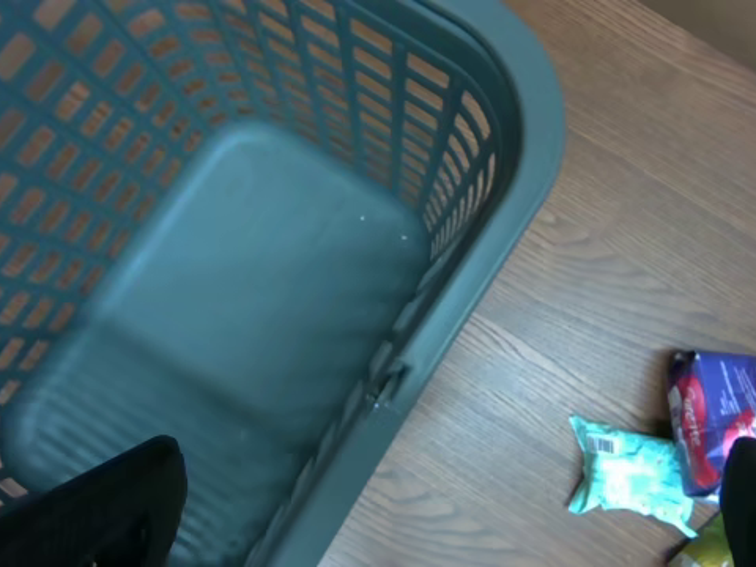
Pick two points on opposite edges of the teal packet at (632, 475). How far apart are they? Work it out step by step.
True size ≈ 6.5 cm
Endpoints: (626, 509), (641, 435)
Size in pixels = √((641 - 626)² + (509 - 435)²) = 76 px
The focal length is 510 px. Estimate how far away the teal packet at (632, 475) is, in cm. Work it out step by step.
Depth = focal length · true size / size in pixels = 510 · 6.5 / 76 = 43.6 cm
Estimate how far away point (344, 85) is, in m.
0.324
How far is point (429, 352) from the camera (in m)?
0.199
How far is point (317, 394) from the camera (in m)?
0.461
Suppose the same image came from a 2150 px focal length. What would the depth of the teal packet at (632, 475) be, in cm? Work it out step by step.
Depth = focal length · true size / size in pixels = 2150 · 6.5 / 76 = 183.9 cm
